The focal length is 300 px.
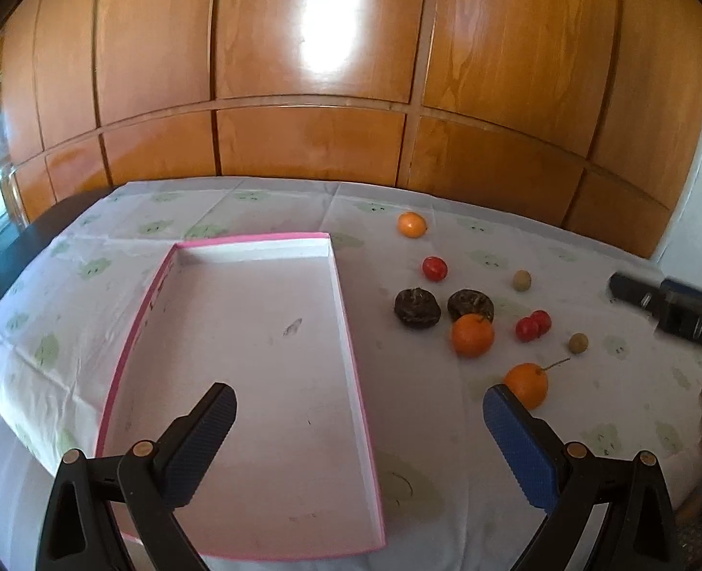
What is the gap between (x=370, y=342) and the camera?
0.844 ft

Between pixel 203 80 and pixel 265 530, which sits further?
pixel 203 80

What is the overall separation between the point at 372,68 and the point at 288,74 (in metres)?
0.149

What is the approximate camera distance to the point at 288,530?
0.132 metres

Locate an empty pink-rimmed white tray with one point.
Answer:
(341, 330)

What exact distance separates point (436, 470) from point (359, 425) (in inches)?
2.57

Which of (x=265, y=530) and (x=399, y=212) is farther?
(x=399, y=212)

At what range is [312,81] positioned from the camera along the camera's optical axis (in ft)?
1.414

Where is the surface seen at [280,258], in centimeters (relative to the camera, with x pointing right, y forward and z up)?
(-8.0, 33.2, 3.1)

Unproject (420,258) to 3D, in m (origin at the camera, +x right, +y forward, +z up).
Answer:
(0.086, 0.361, 0.033)

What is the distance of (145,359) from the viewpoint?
21.3 cm

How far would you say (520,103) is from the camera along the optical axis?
0.397 m

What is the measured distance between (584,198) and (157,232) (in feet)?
2.673

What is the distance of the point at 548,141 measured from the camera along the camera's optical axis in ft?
1.408

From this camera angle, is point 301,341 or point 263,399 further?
point 301,341

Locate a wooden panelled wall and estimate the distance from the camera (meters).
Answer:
(361, 80), 0.424 meters

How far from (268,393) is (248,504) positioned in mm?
87

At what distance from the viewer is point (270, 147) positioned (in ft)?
1.702

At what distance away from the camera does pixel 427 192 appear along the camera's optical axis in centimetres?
54.8
